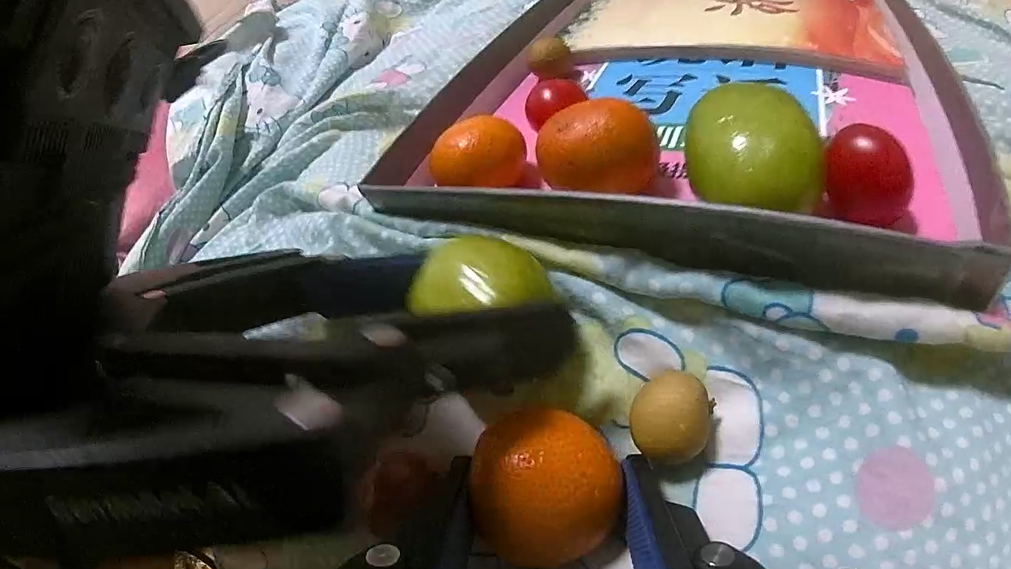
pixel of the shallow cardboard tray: (x=706, y=234)
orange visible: YES.
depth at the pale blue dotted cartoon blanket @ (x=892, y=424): 9.0 cm.
